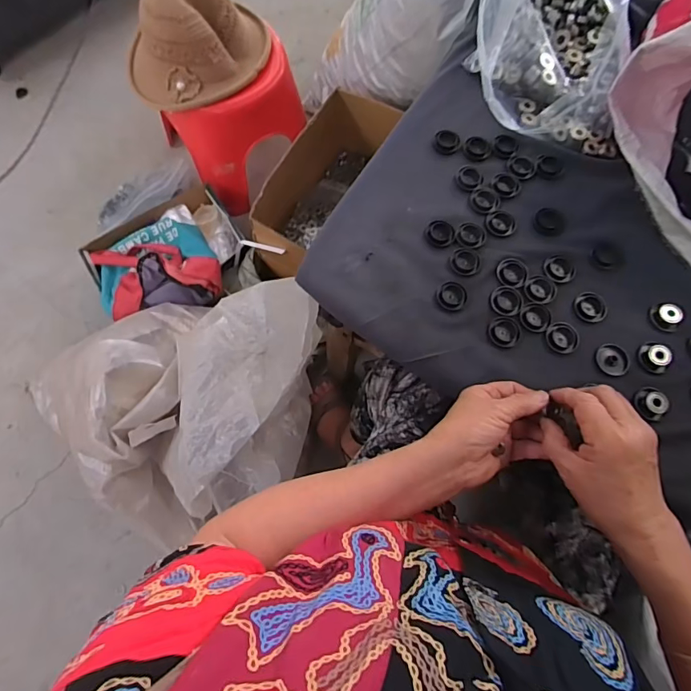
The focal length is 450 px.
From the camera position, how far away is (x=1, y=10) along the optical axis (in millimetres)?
1100

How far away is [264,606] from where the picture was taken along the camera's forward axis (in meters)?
0.27

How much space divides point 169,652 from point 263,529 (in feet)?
0.48

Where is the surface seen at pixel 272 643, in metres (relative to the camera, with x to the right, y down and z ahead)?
(-0.041, 0.167, 0.254)

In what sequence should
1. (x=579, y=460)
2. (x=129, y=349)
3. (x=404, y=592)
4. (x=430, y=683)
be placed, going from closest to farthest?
1. (x=430, y=683)
2. (x=404, y=592)
3. (x=579, y=460)
4. (x=129, y=349)

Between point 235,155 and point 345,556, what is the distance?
2.853 ft

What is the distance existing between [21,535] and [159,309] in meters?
0.52

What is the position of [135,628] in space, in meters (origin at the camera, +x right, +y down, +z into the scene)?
(-0.116, 0.157, 0.252)

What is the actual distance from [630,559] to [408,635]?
203 millimetres

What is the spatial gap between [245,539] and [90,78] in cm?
132.5

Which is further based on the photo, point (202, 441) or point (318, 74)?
point (318, 74)

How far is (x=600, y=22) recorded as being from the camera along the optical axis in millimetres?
582

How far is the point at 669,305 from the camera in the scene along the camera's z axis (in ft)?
1.62

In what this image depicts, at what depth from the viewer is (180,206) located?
39.36 inches

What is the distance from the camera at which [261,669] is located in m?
0.23

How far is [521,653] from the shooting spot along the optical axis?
0.28m

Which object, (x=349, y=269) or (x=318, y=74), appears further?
(x=318, y=74)

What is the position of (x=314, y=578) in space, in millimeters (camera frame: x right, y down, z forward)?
(-21, 161, 313)

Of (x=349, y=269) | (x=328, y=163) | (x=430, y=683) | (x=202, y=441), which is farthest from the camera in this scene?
(x=328, y=163)

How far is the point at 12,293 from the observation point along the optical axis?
101.1cm

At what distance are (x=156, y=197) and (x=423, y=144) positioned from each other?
2.220 feet

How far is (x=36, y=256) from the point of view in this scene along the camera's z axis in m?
1.04

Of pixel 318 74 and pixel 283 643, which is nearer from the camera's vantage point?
pixel 283 643
